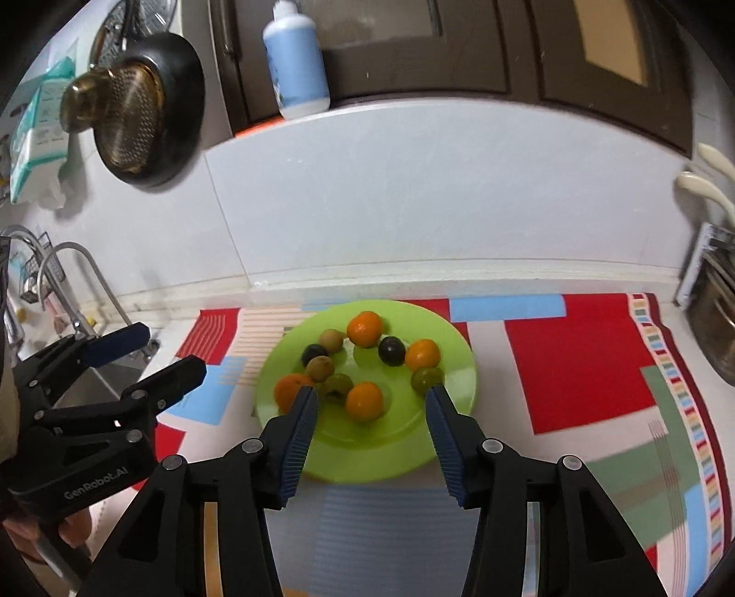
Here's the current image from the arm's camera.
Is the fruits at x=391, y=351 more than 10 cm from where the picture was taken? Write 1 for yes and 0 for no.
1
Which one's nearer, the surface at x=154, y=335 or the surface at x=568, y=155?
The surface at x=568, y=155
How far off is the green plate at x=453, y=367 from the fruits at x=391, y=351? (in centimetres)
6.2 cm
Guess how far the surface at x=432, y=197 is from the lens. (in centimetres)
27.8 cm
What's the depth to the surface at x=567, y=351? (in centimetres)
26.3 cm
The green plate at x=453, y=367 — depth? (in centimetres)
26.0 cm
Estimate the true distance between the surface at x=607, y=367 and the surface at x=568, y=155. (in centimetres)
23.9 cm
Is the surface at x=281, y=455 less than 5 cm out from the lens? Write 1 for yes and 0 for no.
0
